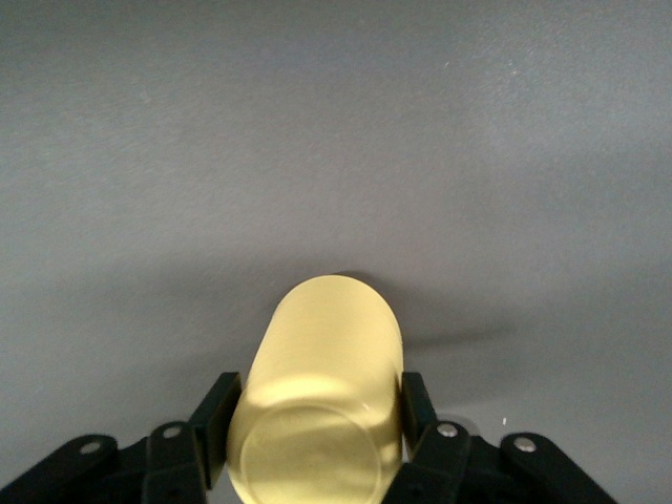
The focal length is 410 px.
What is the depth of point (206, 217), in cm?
20.5
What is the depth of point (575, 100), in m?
0.18
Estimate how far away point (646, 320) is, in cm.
20.4
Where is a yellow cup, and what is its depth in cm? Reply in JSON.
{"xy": [320, 403], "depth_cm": 11.7}
